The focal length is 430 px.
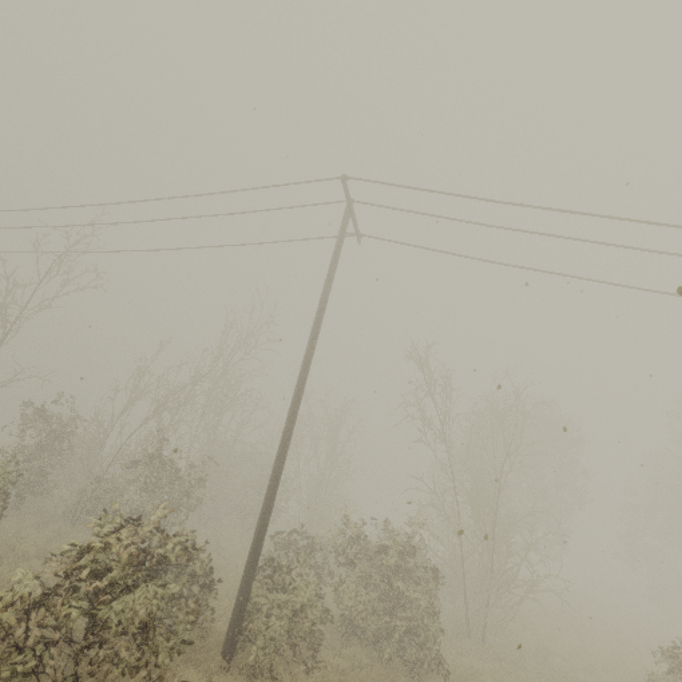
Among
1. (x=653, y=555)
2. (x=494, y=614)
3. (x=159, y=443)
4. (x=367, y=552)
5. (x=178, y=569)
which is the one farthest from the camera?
(x=653, y=555)

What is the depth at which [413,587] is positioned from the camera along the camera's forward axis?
11.8 metres

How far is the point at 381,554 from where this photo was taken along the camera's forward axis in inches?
494

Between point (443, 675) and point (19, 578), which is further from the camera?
point (443, 675)

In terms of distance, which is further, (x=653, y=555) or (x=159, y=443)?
(x=653, y=555)

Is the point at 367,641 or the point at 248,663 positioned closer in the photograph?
the point at 248,663

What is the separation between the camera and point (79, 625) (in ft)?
30.1

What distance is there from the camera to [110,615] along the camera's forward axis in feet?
19.5

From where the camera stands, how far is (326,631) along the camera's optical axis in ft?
43.2

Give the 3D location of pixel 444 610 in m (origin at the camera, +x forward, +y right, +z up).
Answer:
(19.11, 4.53, -12.07)

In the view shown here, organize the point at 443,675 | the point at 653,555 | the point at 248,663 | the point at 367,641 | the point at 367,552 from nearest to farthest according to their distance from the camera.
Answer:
the point at 248,663
the point at 443,675
the point at 367,641
the point at 367,552
the point at 653,555

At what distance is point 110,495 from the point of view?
59.4 feet

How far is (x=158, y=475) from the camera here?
16630 mm

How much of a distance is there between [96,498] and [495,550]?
54.4 ft

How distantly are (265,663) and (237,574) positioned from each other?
866 cm

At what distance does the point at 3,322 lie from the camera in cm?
1499

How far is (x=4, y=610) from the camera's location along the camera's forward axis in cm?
604

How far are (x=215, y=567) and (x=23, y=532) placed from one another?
663 centimetres

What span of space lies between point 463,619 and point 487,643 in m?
1.05
